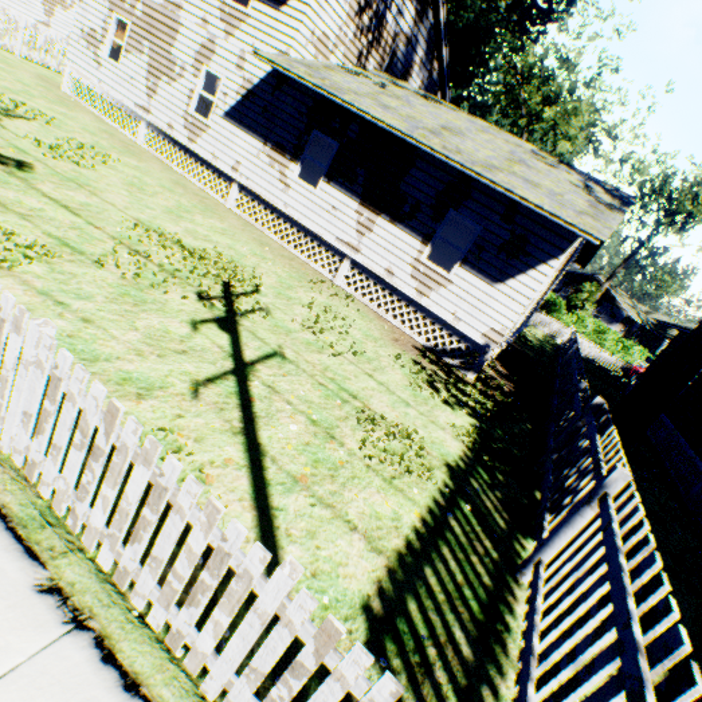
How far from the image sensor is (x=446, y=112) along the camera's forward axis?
48.6 feet

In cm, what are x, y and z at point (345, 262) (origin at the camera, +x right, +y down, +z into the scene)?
(-15, -271, 1324)

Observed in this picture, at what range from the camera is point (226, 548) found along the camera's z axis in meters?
2.56

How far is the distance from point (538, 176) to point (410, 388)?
7.26 meters

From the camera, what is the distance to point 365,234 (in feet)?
42.1

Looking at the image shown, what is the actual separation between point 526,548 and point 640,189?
5209 cm

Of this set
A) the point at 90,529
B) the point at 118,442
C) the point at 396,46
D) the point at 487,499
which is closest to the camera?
the point at 118,442

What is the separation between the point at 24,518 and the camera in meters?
3.15

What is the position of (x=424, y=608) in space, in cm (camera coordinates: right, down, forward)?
(76, 264, 434)

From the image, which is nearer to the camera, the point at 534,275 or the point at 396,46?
the point at 534,275

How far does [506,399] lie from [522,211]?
5095mm

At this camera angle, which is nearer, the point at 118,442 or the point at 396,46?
the point at 118,442

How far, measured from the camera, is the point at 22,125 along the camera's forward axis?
11.5m

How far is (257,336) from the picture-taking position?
776 cm

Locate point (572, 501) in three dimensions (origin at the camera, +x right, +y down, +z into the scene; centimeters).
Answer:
(309, 210, 589)

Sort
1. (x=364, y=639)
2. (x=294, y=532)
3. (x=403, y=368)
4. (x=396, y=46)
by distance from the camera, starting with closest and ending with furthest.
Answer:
(x=364, y=639) < (x=294, y=532) < (x=403, y=368) < (x=396, y=46)

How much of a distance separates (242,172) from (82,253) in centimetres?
857

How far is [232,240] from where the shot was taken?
39.6ft

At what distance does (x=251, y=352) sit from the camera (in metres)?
7.15

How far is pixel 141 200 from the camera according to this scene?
1109cm

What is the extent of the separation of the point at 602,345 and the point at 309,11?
137ft

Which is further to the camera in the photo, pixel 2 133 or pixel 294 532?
pixel 2 133

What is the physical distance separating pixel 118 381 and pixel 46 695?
10.5ft
